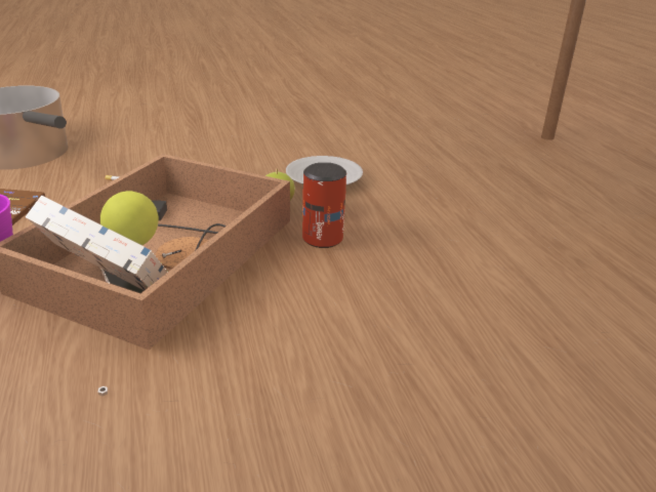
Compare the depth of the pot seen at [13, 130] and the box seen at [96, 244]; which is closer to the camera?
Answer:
The box
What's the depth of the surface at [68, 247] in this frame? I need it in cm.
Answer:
Around 83.1cm
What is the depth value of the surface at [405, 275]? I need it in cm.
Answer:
Around 91.6cm
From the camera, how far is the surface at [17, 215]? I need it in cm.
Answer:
Around 101.6cm
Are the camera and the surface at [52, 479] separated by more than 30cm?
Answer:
Yes
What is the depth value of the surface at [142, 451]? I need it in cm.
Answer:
Around 61.2cm
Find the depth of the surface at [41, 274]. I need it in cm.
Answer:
Around 77.1cm
